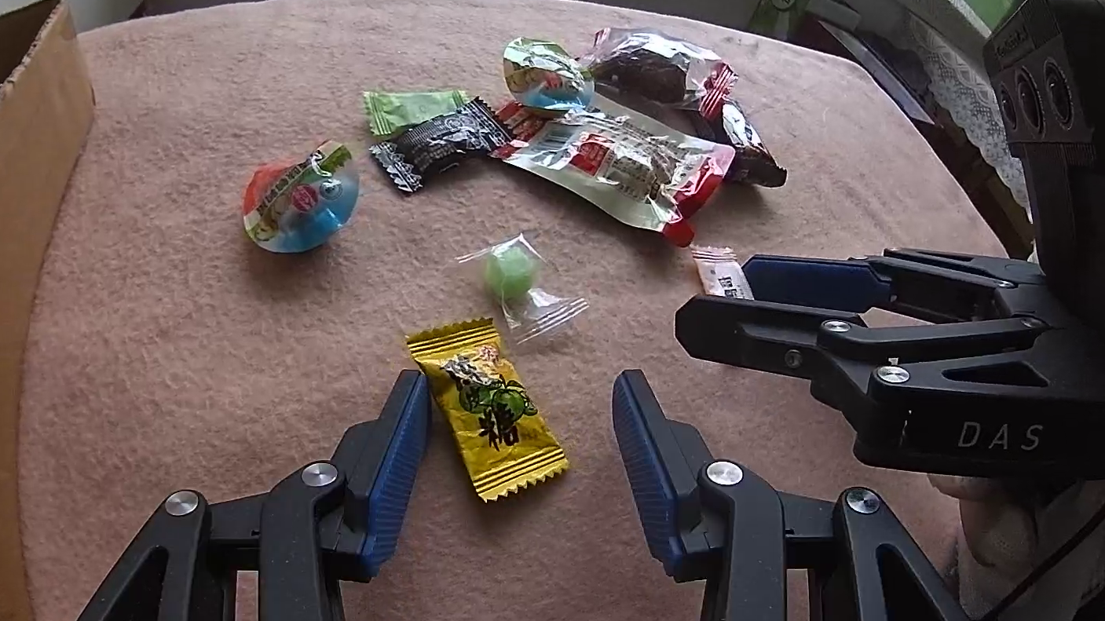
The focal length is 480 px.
the yellow candy packet distance from lens:
12 centimeters
the yellow candy packet breadth:
2 centimeters
